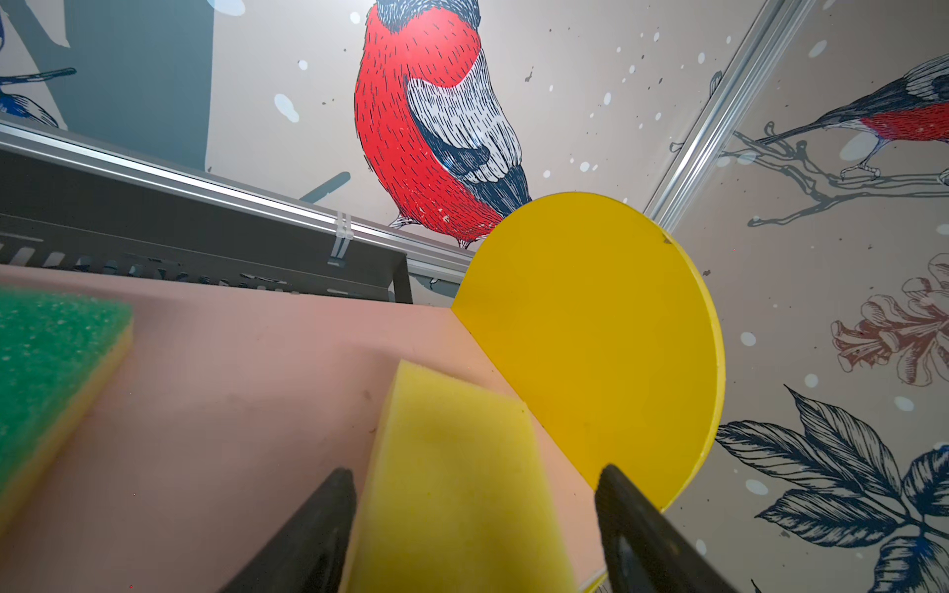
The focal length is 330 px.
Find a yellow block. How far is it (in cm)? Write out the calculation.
Location: (584, 307)
Edge pixels: (514, 212), (705, 456)
Apparent size = √((705 − 514)² + (456 − 212)²) = 310 px
Real size ≈ 17.6 cm
Depth = focal length × real size / apparent size = 330 × 17.6 / 310 = 18.7 cm
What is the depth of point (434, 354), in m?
0.234
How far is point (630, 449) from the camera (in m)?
0.176
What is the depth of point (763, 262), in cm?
42.4
